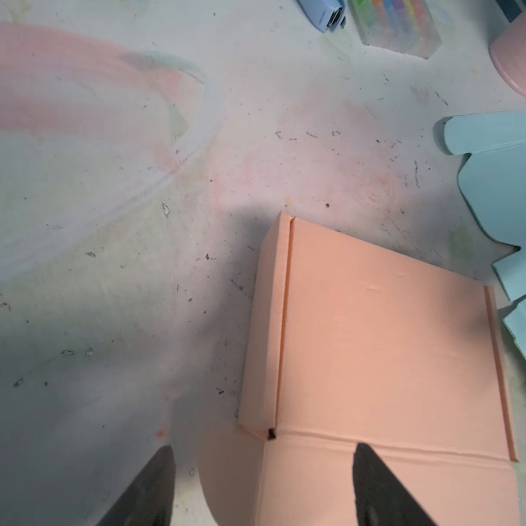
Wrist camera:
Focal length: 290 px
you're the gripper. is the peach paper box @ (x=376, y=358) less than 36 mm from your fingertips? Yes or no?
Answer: no
